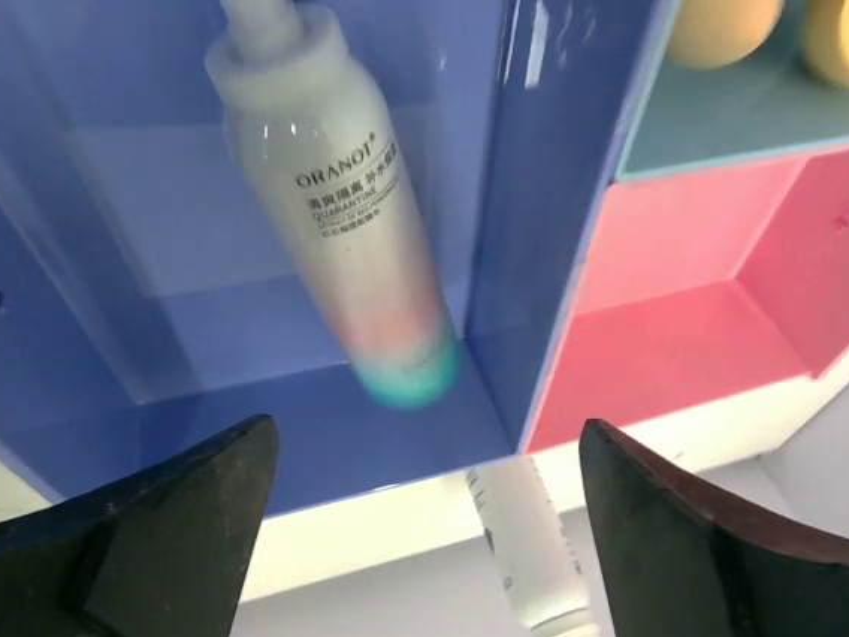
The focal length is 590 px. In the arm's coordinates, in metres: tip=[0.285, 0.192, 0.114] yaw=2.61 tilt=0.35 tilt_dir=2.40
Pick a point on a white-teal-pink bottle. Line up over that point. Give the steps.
White-teal-pink bottle: pixel (337, 211)
Where the gripper would land: (371, 281)
Error right in the picture ≈ -0.006 m
Error up in the picture ≈ 0.028 m
Picture right, in the arm's axes = (cos(yaw), sin(yaw)) = (cos(2.61), sin(2.61)) = (-0.862, 0.507)
Picture up, in the arm's axes = (-sin(yaw), cos(yaw)) = (-0.507, -0.862)
Move = error right × picture right + error up × picture up = -0.006 × (-0.862, 0.507) + 0.028 × (-0.507, -0.862) = (-0.009, -0.027) m
Target = tip + move = (0.285, 0.192) + (-0.009, -0.027) = (0.276, 0.165) m
Distance to move = √((-0.009)² + (-0.027)²) = 0.028 m
Lined up already (within 0.02 m)? 0.028 ≥ 0.02, so no
